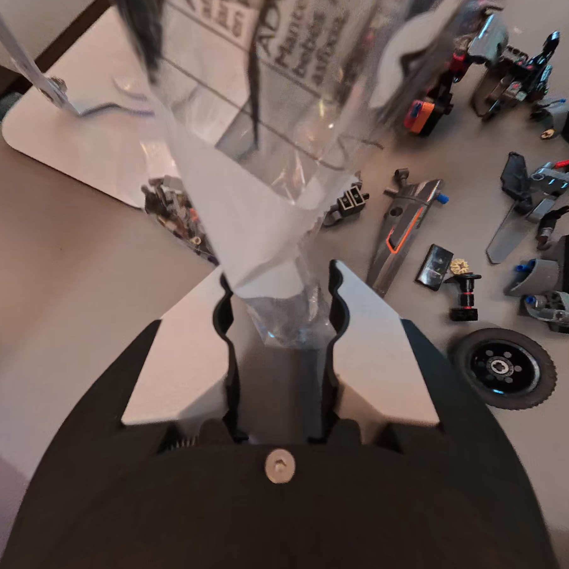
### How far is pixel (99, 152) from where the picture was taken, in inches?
8.0 inches.

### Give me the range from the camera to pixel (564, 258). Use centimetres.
16.9 centimetres.

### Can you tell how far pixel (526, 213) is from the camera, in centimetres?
19.2 centimetres.

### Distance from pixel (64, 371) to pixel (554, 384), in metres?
0.280 metres.

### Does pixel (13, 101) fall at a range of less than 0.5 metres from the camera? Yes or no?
Yes.

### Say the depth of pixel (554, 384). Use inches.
5.0 inches.

